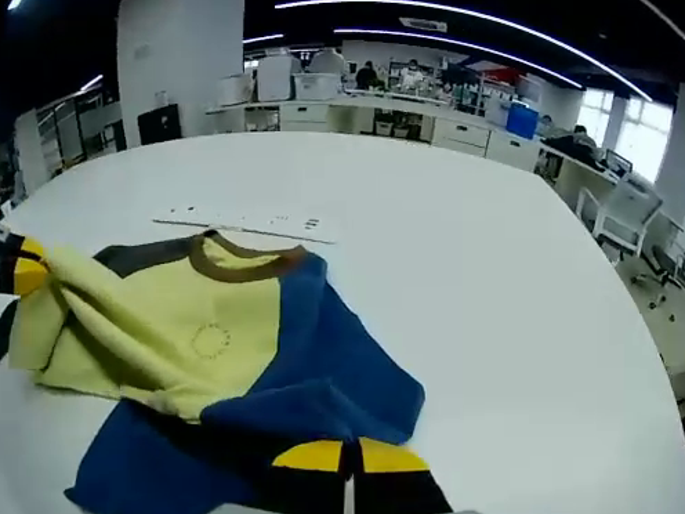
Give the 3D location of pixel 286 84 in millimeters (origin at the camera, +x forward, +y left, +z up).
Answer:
(1982, 428, 1372)

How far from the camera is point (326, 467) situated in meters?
0.074

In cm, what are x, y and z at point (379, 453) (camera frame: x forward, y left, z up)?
(8.3, -1.3, -6.7)

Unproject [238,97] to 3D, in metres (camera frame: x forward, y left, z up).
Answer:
(2.081, 0.853, 1.374)

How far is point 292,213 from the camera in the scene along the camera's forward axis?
38.3 cm

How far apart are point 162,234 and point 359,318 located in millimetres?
299

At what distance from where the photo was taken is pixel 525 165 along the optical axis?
176.7 centimetres

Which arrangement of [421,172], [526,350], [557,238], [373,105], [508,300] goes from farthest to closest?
1. [373,105]
2. [421,172]
3. [557,238]
4. [508,300]
5. [526,350]

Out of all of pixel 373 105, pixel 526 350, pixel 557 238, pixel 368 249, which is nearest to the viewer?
pixel 526 350

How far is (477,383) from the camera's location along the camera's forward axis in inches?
7.12

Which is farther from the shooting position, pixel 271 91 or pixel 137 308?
pixel 271 91

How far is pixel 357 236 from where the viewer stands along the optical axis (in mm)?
338

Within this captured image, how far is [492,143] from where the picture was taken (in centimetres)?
177.8

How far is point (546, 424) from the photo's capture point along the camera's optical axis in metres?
0.147

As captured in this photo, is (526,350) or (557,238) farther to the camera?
(557,238)

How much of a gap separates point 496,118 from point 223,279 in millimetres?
2641

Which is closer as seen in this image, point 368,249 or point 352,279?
point 352,279

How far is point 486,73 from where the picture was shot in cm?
434.8

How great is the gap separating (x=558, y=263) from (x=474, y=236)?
0.437 feet

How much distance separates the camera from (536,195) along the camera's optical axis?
553 mm

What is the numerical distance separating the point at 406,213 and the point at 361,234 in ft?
0.301

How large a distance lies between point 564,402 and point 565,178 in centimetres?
336.1

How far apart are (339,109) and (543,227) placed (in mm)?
2154
